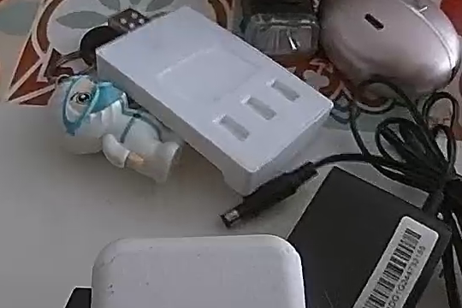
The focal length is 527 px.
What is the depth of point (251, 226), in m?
0.17
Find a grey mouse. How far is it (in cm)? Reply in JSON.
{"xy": [388, 42], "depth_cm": 18.0}
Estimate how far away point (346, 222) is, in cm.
14.1
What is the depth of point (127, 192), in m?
0.18
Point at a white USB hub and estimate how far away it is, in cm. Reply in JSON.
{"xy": [213, 98], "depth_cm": 17.6}
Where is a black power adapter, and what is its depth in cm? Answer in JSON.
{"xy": [375, 264], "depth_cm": 13.5}
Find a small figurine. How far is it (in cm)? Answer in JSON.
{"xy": [106, 123], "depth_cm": 17.1}
